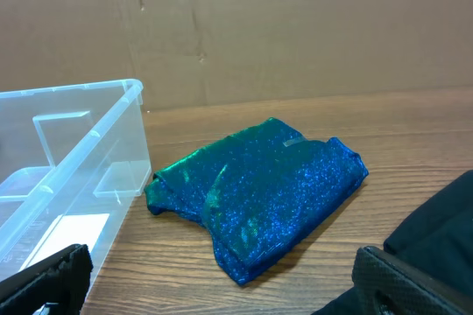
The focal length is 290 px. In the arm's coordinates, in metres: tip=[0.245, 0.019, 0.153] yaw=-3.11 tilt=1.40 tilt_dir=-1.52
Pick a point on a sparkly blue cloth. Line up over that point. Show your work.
Sparkly blue cloth: at (260, 185)
Going straight down, the gripper lands: below the picture
Error right in the picture ≈ 0.028 m
Error up in the picture ≈ 0.186 m
Picture right, in the arm's axes = (cos(yaw), sin(yaw)) = (cos(-3.11), sin(-3.11)) = (-1.000, -0.032)
Picture up, in the arm's axes = (-sin(yaw), cos(yaw)) = (0.032, -1.000)
Move = error right * picture right + error up * picture up = 0.028 * (-1.000, -0.032) + 0.186 * (0.032, -1.000) = (-0.022, -0.187) m
Target = tip + move = (0.245, 0.019) + (-0.022, -0.187) = (0.223, -0.168) m
Length of the move = sqrt((-0.022)^2 + (-0.187)^2) = 0.188 m
Lined up already (within 0.02 m)? 0.188 >= 0.02, so no
